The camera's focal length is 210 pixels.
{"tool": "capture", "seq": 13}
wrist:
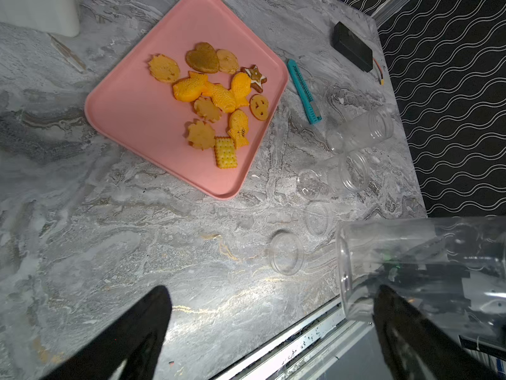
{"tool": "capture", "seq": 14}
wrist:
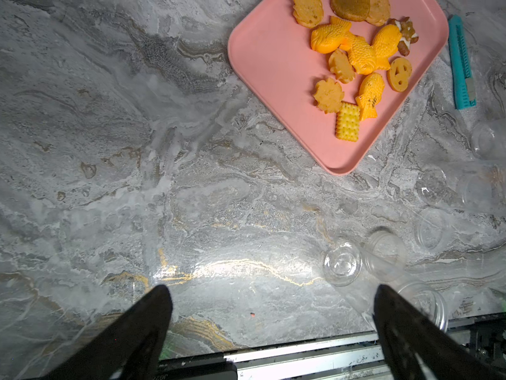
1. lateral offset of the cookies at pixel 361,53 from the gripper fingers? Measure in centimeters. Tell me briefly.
Maybe 11.8 cm right.
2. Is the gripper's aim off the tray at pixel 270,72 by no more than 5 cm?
Nope
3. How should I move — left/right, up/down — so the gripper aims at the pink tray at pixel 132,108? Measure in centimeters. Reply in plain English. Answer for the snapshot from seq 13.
Needs 19.1 cm left and 3.9 cm up to point at the pink tray at pixel 132,108.
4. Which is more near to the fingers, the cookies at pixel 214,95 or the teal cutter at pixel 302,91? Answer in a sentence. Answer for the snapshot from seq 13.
Closer one's the cookies.
